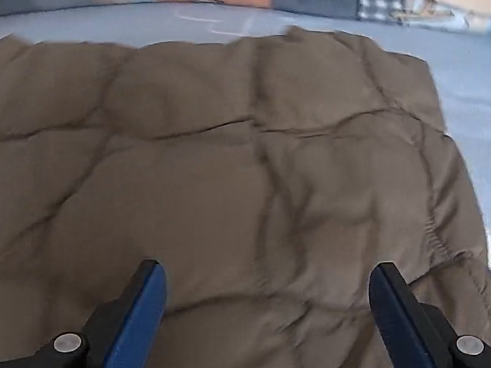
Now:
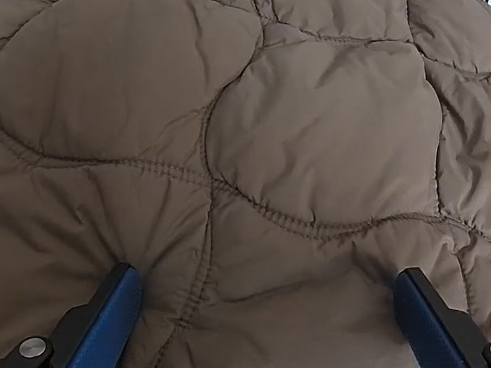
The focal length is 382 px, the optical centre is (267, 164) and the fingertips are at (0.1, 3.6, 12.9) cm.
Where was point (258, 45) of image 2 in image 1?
[93, 160]
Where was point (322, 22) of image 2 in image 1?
[151, 124]
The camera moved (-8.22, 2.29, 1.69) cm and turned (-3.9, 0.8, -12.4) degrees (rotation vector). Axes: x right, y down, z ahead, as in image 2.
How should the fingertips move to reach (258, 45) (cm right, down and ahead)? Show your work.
Match in image 1: (93, 160)
Lens distortion: too large to triangulate
Depth: about 15.9 cm
Right of the camera = (x - centre x) * depth / focal length = (258 - 267) * 15.9 / 382 = -0.4 cm
Down from the camera = (y - centre y) * depth / focal length = (45 - 164) * 15.9 / 382 = -5.0 cm
From the fingertips = (right, down, depth) - fingertips = (-0.4, -5.0, 15.9) - (0.1, 3.6, 12.9) = (-0.5, -8.6, 3.0) cm
Between the fingers? no
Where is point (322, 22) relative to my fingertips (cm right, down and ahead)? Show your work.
Match in image 1: (151, 124)
Lens distortion: small
With the camera's turn undone = (151, 124) rotated by (3.9, -0.8, 12.4) degrees = (158, 72)
Shift in x = 158 - 322 = -164 px
Pixels from centre = 158 - 267 = -109 px
Depth = (focal length * move right - pixels from centre * move ahead) / shift = (382 * (-8.22) - (-109) * 1.69) / (-164) = (-3140.04 - (-184.21)) / (-164) = -2955.83 / (-164) = 18.0 cm
Right of the camera: about 2.8 cm
Down from the camera: about -7.1 cm
From the fingertips = (right, down, depth) - fingertips = (2.8, -7.1, 18.0) - (0.1, 3.6, 12.9) = (2.7, -10.7, 5.1) cm
Between the fingers? no
